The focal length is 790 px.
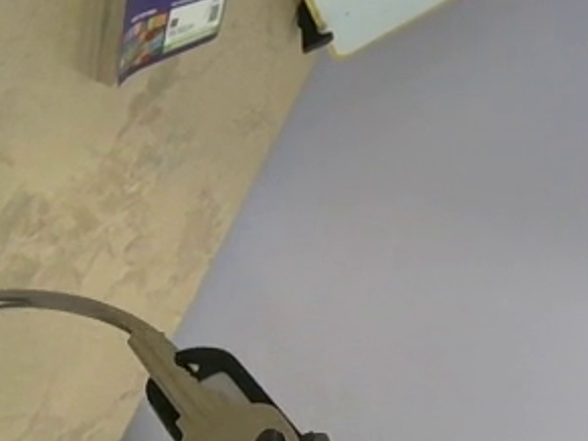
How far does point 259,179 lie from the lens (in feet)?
2.875

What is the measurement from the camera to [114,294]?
660 mm

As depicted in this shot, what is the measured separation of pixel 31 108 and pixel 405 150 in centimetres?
47.6

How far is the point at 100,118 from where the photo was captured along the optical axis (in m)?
0.514

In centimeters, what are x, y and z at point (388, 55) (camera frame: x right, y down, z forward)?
(10.2, -17.3, 85.5)

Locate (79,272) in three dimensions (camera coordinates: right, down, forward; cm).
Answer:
(-15.7, 3.9, 58.8)

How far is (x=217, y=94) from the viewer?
0.658 m

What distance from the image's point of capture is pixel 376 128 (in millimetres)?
853

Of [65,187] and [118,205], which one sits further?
[118,205]

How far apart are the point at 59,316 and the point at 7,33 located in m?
0.250

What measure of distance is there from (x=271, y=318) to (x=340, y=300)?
79 mm

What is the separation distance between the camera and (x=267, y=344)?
0.863 metres

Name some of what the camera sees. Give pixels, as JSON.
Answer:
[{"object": "thin silver keyring", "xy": [25, 300]}]

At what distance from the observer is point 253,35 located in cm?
66.6

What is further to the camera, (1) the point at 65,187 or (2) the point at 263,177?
(2) the point at 263,177

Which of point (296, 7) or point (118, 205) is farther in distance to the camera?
point (296, 7)

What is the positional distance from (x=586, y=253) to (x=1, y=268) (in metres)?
0.569

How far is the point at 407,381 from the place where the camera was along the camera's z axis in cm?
82.6
